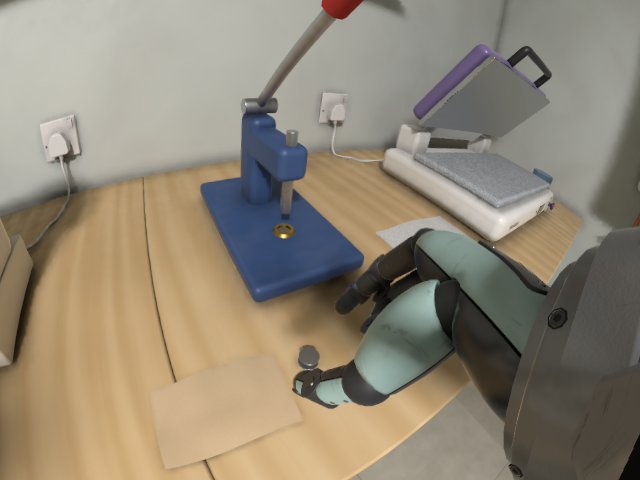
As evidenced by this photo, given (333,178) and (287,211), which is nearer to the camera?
(287,211)

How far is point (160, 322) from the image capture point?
0.274 meters

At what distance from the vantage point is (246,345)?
10.67 inches

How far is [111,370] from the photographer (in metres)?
0.209

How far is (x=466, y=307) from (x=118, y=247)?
17.65 inches

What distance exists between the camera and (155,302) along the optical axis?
11.52 inches

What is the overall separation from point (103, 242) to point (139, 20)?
1.408 feet

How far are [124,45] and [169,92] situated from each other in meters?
0.149

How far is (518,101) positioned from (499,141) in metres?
0.557

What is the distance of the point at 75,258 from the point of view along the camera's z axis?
12.38 inches

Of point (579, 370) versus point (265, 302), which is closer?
point (579, 370)

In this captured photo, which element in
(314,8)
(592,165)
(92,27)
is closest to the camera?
(92,27)

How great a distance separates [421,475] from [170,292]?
3.784 ft

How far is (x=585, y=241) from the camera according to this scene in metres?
0.797

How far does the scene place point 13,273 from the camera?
21.1 centimetres

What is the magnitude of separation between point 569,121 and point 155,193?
4.604ft

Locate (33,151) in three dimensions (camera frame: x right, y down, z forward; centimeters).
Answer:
(-60.1, -18.6, 34.9)

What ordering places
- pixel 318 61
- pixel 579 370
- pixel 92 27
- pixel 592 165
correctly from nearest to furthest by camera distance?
pixel 579 370
pixel 92 27
pixel 318 61
pixel 592 165

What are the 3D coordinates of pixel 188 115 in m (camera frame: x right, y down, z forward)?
(-0.288, -0.273, 0.530)

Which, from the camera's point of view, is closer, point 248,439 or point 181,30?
point 248,439

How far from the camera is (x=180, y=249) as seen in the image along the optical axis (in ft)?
1.222

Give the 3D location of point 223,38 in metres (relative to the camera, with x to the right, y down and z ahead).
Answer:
(-0.204, -0.426, 0.466)

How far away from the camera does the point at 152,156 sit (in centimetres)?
53.5
